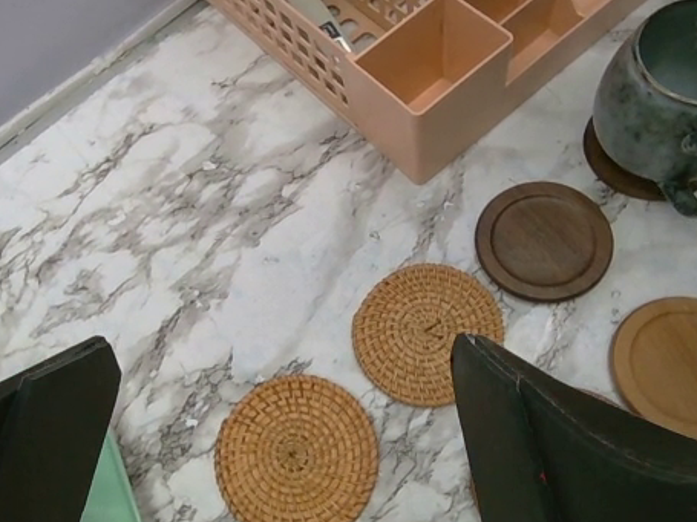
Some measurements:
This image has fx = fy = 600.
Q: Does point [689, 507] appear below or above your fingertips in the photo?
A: below
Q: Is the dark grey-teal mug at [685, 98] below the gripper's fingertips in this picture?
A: no
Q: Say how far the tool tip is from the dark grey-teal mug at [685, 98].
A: 29.8 centimeters
